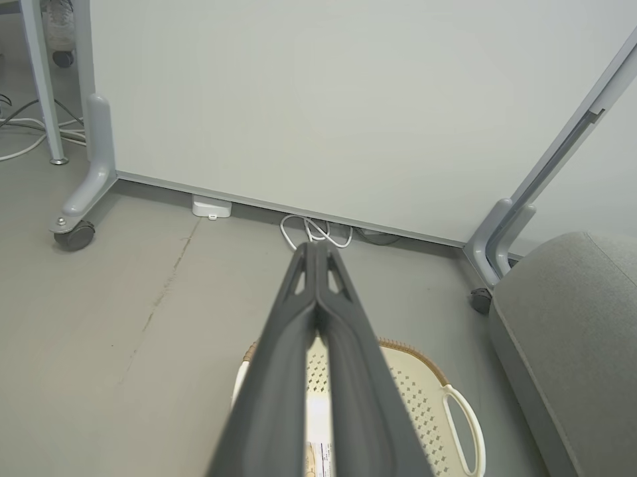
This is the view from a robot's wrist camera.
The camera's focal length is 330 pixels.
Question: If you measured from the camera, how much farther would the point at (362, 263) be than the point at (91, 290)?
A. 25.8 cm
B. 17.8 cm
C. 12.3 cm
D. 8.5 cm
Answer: A. 25.8 cm

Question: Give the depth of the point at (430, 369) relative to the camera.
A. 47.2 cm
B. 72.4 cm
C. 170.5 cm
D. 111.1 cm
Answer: A. 47.2 cm

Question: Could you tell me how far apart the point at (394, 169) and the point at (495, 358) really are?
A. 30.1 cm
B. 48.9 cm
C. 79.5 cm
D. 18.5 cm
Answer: B. 48.9 cm

